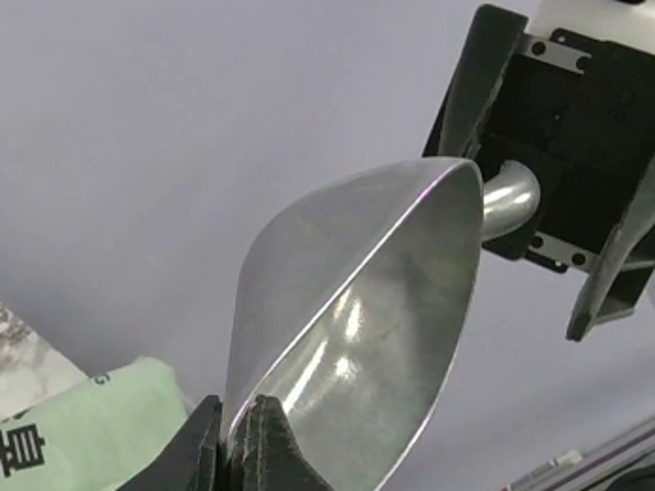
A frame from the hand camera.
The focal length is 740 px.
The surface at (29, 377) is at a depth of 64.1 cm.
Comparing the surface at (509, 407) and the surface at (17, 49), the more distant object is the surface at (509, 407).
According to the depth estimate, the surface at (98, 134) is 66.5 cm from the camera.
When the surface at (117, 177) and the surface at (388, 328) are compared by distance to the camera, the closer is the surface at (388, 328).
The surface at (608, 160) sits 32.6 cm from the camera.
